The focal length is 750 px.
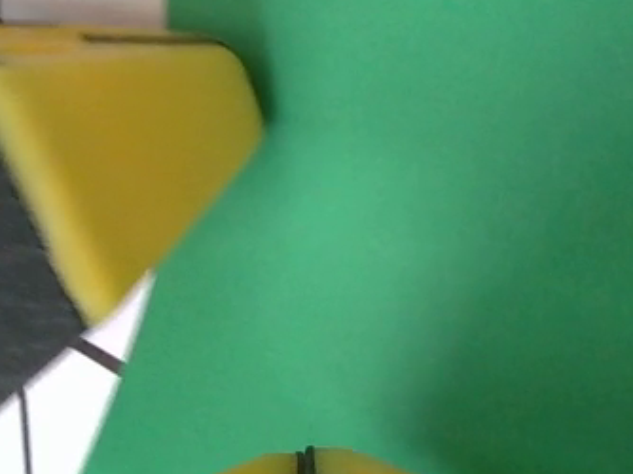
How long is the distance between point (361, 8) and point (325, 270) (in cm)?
3.8

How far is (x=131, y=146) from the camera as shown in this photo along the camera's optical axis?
9.4 centimetres

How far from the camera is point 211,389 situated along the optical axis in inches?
5.40

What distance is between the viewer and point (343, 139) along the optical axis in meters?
0.10

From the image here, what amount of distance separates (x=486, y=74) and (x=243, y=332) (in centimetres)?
6.2

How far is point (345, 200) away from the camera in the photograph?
10.7 centimetres

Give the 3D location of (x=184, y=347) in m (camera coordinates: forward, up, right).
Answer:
(0.140, -0.021, -0.025)

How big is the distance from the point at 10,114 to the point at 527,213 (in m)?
0.06

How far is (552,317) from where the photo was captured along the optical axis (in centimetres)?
8.9

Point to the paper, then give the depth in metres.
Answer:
[539, 99], 0.085 metres

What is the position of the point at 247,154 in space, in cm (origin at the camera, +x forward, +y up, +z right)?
(11.0, 1.2, -1.0)

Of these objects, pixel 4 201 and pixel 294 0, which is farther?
pixel 294 0

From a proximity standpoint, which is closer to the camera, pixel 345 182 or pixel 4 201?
pixel 4 201

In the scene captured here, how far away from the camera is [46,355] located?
0.09 m

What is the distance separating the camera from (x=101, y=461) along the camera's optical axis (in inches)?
6.76

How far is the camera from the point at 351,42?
0.331 ft

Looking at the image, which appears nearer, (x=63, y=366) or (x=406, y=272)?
(x=406, y=272)
